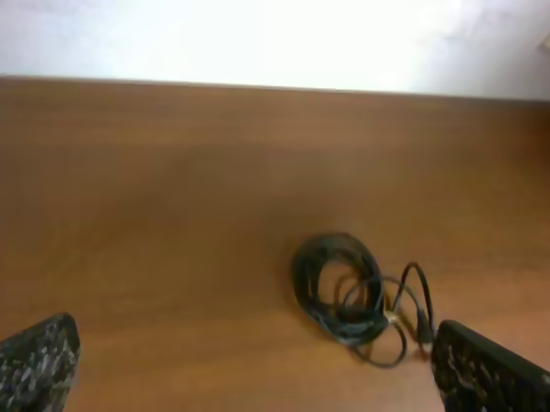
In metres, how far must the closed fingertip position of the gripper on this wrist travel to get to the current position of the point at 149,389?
0.352

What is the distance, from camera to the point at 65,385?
0.088 meters

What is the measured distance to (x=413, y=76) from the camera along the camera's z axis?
0.775 meters

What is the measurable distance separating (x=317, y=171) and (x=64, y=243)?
0.384 m

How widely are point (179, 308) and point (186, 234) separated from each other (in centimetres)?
10.2

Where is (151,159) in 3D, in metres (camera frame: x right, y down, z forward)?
(-0.184, -0.069, 0.547)

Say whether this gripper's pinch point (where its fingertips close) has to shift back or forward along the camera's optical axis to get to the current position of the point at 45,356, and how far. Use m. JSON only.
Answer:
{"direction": "back", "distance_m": 0.017}

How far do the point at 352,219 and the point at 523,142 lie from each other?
503mm

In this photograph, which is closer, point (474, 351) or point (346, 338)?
point (474, 351)

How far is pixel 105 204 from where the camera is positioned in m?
0.488

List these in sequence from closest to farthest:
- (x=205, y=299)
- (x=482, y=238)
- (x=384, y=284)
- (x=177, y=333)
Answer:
(x=177, y=333) < (x=205, y=299) < (x=384, y=284) < (x=482, y=238)

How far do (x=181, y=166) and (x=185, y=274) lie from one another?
0.567 ft

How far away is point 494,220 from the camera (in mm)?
655

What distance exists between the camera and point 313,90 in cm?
73.4

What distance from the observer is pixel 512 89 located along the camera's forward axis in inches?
34.86

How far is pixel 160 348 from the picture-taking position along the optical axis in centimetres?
40.8

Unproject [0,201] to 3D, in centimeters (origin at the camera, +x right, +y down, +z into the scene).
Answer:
(-34.6, -0.5, 45.3)

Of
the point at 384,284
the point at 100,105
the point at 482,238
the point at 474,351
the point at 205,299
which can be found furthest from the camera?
the point at 482,238

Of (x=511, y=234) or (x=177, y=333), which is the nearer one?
(x=177, y=333)

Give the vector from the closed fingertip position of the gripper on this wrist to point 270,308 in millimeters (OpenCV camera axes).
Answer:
(-1, 95, 371)

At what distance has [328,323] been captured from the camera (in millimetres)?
457

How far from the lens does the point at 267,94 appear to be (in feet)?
2.275

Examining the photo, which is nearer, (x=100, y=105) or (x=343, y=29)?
(x=100, y=105)

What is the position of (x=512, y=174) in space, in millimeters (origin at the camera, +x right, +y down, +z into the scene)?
(467, -62, 742)

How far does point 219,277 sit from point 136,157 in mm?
222

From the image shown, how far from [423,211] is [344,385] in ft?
1.057

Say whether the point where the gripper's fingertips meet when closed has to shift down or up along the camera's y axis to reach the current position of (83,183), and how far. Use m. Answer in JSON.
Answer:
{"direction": "up", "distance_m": 0.064}
